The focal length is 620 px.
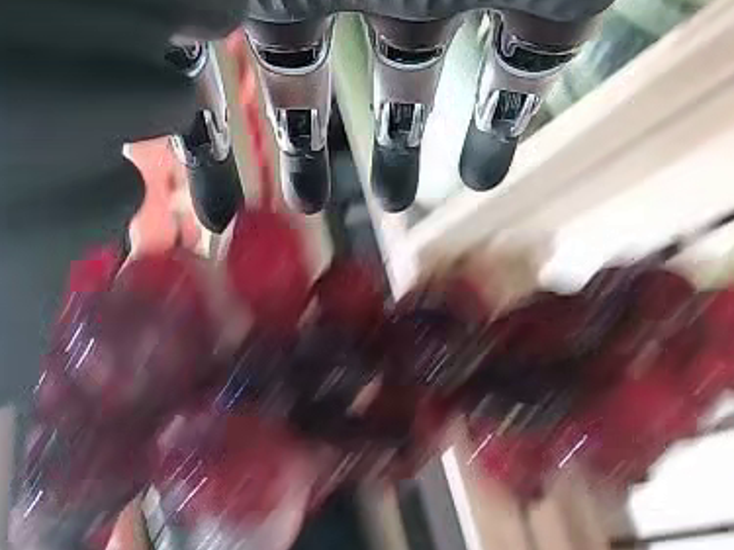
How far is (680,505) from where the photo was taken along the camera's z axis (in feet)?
1.582

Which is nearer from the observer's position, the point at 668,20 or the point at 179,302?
the point at 179,302

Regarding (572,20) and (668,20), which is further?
(668,20)

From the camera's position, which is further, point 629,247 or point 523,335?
point 629,247

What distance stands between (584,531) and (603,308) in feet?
1.547

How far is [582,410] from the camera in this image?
0.429 ft

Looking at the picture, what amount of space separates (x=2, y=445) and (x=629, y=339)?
0.117 metres

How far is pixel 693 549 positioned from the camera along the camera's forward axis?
470mm

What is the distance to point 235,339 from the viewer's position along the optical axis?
13.1 cm

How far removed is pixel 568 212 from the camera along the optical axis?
1.813ft

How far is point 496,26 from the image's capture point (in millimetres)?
128

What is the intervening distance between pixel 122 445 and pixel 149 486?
0.010 m

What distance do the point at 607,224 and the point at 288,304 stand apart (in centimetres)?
49.2

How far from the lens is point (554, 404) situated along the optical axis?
0.434ft

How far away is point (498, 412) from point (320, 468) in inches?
1.63

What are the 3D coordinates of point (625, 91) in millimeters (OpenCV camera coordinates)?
(166, -115, 421)

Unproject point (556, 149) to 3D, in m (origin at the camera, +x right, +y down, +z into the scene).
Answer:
(0.135, -0.085, 0.458)

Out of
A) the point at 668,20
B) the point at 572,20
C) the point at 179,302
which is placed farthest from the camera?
the point at 668,20

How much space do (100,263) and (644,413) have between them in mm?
117

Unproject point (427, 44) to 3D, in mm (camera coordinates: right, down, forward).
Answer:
(12, -44, 130)

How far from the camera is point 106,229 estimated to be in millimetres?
61

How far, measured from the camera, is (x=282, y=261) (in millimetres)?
140

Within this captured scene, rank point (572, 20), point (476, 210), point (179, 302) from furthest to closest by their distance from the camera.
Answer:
1. point (476, 210)
2. point (179, 302)
3. point (572, 20)
